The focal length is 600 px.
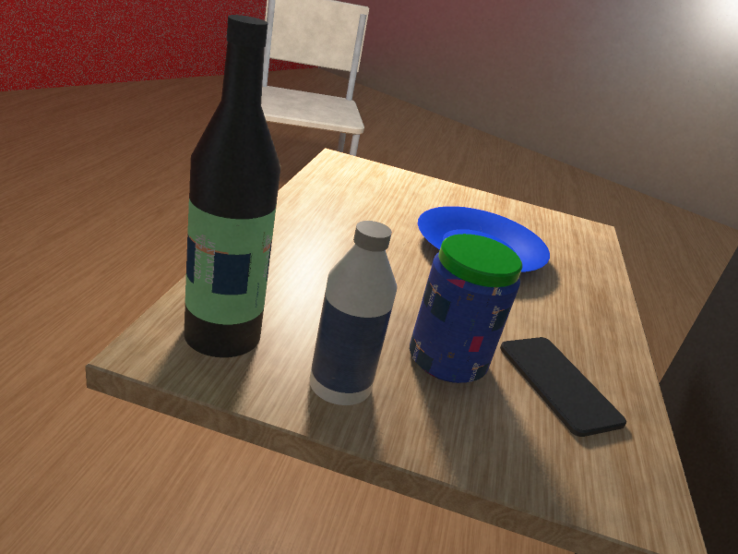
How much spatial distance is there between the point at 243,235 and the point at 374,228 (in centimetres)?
11.4

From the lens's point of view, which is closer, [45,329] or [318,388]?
[318,388]

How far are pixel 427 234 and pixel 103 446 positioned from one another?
1007 mm

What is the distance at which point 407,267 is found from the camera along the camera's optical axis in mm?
800

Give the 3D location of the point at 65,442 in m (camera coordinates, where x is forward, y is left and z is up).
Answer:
(1.397, 0.708, -0.387)

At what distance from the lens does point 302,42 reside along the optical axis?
8.327ft

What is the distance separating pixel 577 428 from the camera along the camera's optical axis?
575 millimetres

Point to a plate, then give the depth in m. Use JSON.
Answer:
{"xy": [486, 226], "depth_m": 0.941}

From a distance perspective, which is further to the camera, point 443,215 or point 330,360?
point 443,215

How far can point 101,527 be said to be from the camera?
48.66 inches

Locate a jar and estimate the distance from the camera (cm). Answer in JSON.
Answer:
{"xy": [465, 307], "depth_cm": 55.9}

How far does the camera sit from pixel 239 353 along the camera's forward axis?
0.582 meters

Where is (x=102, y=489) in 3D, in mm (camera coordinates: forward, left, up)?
(1311, 583, -466)

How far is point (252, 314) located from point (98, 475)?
100.5 cm

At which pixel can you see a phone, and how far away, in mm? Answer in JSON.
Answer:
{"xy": [563, 387], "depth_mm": 626}

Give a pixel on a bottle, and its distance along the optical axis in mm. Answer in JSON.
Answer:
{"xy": [354, 319], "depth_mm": 503}

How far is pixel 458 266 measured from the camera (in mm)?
549

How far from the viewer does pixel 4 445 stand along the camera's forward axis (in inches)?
53.51

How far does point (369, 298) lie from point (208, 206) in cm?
15.4

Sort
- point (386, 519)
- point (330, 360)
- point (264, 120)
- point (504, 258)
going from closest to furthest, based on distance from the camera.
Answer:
1. point (264, 120)
2. point (330, 360)
3. point (504, 258)
4. point (386, 519)

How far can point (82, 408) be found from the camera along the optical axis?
1.493 metres
